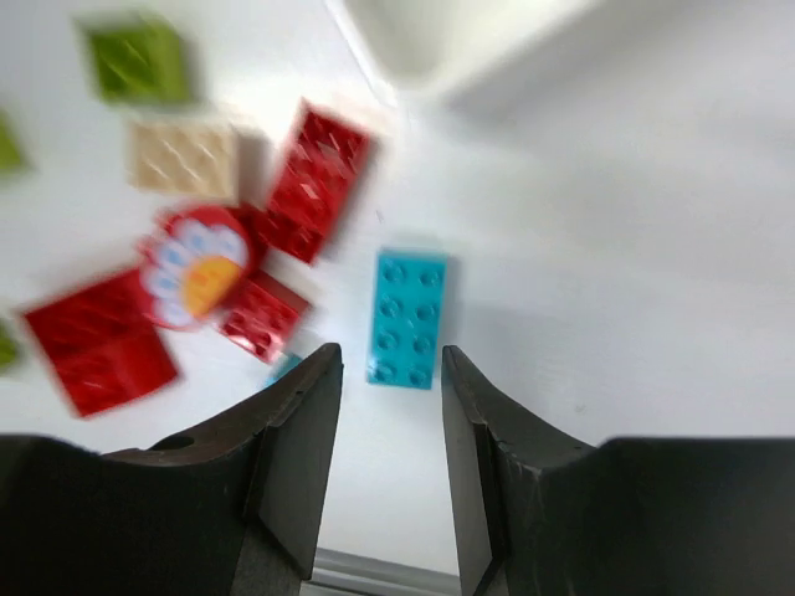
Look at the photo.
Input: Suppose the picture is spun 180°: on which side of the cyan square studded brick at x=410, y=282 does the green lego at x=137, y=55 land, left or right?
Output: Right
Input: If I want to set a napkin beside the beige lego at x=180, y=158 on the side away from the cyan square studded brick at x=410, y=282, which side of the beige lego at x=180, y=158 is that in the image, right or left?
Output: Left
